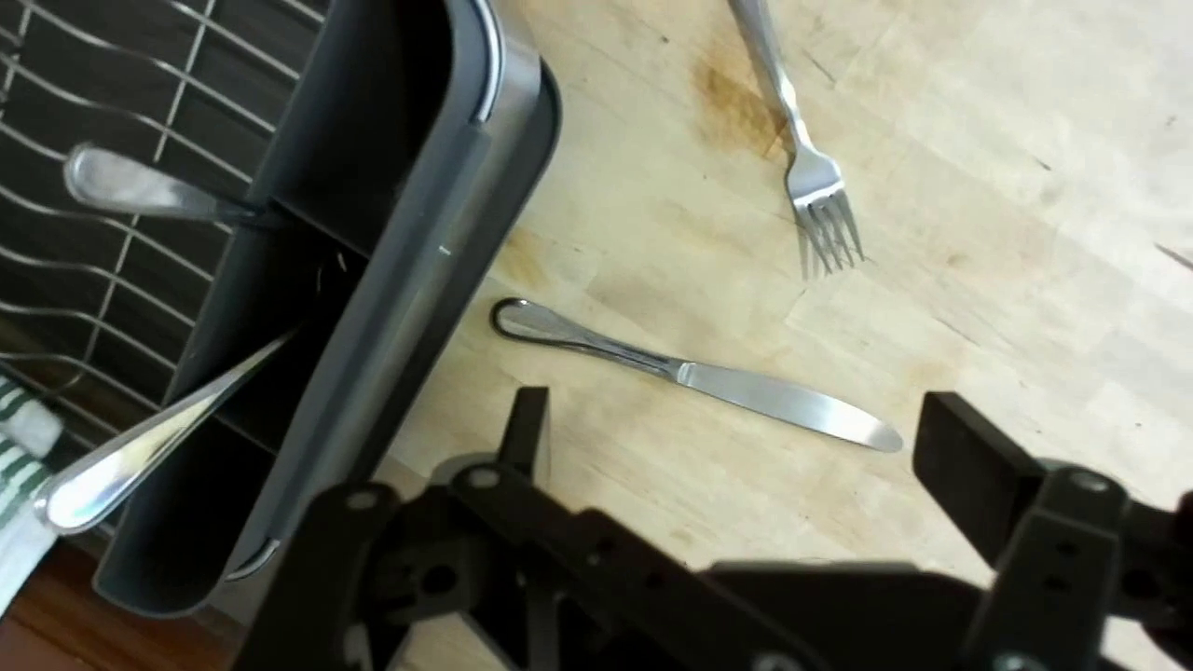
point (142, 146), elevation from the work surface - 2.2 inches
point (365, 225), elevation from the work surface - 5.4 inches
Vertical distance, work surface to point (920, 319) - 0.0 inches
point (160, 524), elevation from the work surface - 5.5 inches
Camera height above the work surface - 15.4 inches
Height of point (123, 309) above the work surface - 2.3 inches
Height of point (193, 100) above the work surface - 2.2 inches
